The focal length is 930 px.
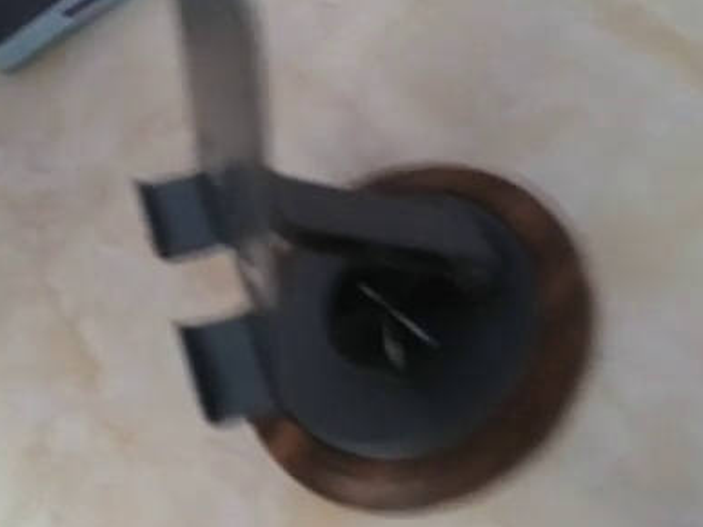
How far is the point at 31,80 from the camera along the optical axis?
36.6 cm

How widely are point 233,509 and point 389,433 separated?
5.0 cm

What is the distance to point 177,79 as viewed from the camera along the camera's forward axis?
0.326 m

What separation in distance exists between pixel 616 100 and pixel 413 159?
5.9 cm

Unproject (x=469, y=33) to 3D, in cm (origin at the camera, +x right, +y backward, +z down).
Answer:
(3.6, -27.9, -7.0)

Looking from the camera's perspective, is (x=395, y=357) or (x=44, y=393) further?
(x=44, y=393)

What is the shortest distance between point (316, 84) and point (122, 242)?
8.1cm

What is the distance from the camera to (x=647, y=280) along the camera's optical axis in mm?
218

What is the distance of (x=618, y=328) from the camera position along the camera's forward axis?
21.5cm

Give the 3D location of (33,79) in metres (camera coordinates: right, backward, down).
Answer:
(-0.131, -0.366, -0.077)

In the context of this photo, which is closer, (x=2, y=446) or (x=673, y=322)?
(x=673, y=322)

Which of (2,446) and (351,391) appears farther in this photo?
(2,446)

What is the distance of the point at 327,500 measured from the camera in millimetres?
223

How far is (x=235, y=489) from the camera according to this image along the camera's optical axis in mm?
236

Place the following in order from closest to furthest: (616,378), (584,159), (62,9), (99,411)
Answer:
(616,378), (584,159), (99,411), (62,9)

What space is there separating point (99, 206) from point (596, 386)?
0.594 ft

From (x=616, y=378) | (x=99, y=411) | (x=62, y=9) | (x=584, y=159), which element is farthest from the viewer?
(x=62, y=9)

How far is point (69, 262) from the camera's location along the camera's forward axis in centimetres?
30.3

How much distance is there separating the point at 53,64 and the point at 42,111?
0.084 feet

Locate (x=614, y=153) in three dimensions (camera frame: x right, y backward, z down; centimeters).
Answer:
(6.9, -23.8, -2.9)

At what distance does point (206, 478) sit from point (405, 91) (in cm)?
12.8

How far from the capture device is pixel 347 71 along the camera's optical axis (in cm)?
29.2

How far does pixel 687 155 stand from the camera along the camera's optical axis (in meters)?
0.230
